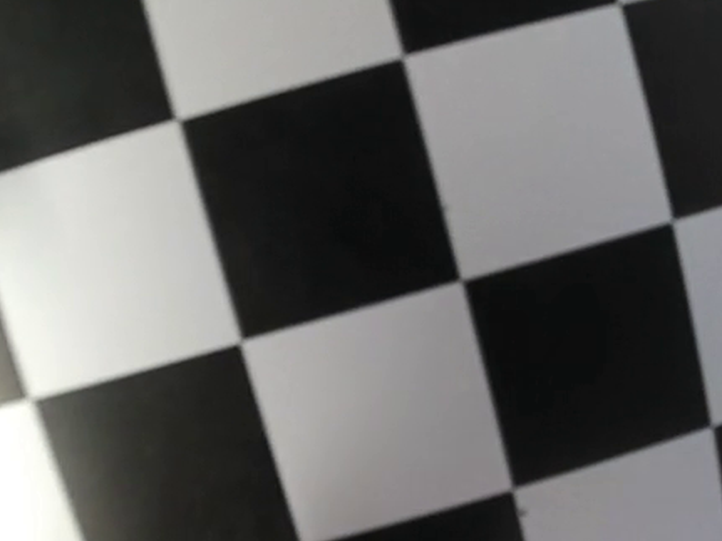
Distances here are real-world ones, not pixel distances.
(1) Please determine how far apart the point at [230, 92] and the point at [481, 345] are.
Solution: 4.9 cm
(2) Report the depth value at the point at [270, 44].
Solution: 11.3 cm
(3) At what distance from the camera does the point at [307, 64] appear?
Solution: 11.3 cm
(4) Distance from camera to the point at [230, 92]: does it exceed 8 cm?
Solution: yes
